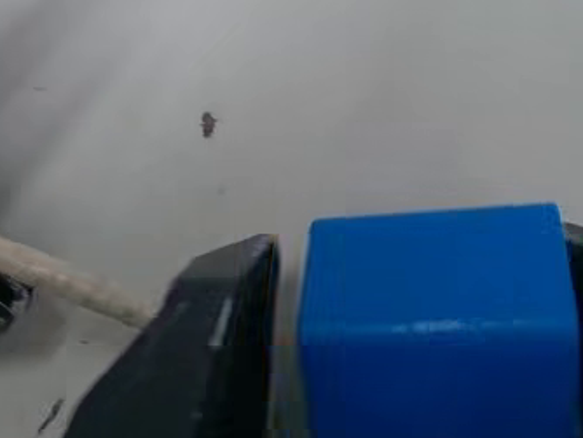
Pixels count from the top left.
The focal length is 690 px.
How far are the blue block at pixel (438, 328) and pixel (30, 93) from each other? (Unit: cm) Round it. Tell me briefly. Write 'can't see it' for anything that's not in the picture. Approximately 12 cm.
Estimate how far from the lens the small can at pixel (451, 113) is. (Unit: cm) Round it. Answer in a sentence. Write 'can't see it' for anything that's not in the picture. can't see it
